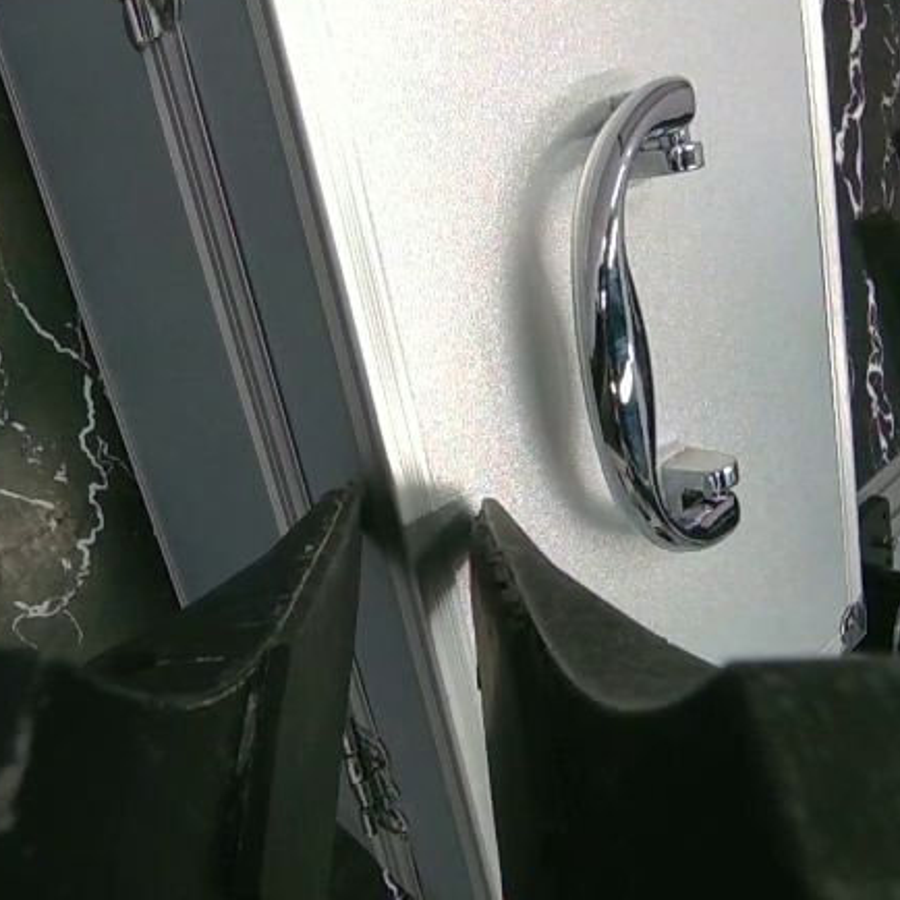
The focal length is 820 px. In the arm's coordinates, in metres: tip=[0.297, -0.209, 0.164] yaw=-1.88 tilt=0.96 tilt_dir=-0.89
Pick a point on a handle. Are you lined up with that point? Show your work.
Handle: pixel (681, 504)
Going straight down, the gripper lands at: (410, 511)
Error right in the image ≈ 0.059 m
Error up in the image ≈ -0.004 m
Image right, in the arm's axes = (cos(yaw), sin(yaw)) = (cos(-1.88), sin(-1.88)) = (-0.304, -0.953)
Image up, in the arm's axes = (-sin(yaw), cos(yaw)) = (0.953, -0.304)
Move = error right · image right + error up · image up = 0.059 · (-0.304, -0.953) + (-0.004) · (0.953, -0.304) = (-0.022, -0.055) m
Goal = tip + move = (0.297, -0.209) + (-0.022, -0.055) = (0.275, -0.264) m
Distance to move = √((-0.022)² + (-0.055)²) = 0.059 m
Lined up (within 0.02 m)? 0.059 ≥ 0.02, so no
